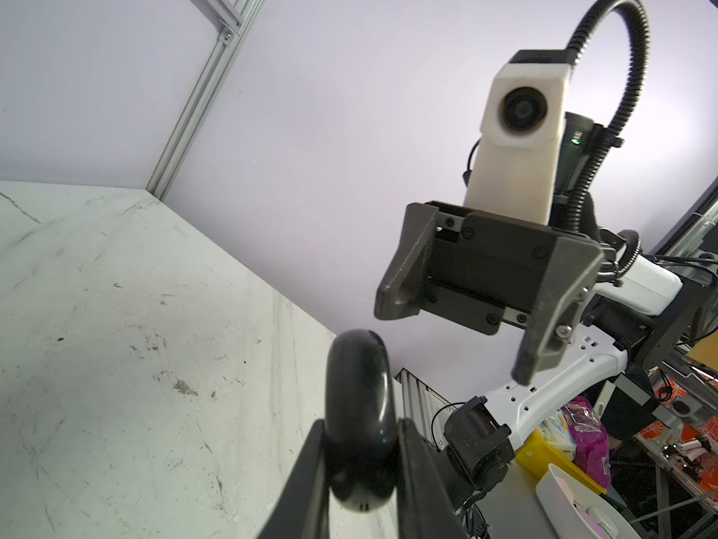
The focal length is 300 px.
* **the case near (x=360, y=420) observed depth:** 79 millimetres
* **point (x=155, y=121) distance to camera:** 631 millimetres
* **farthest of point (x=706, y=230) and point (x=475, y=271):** point (x=706, y=230)
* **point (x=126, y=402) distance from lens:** 300 millimetres
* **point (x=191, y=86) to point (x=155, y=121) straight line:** 106 millimetres
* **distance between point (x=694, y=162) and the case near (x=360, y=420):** 925 millimetres
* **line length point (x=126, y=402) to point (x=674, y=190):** 1003 millimetres
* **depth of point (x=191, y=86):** 655 millimetres
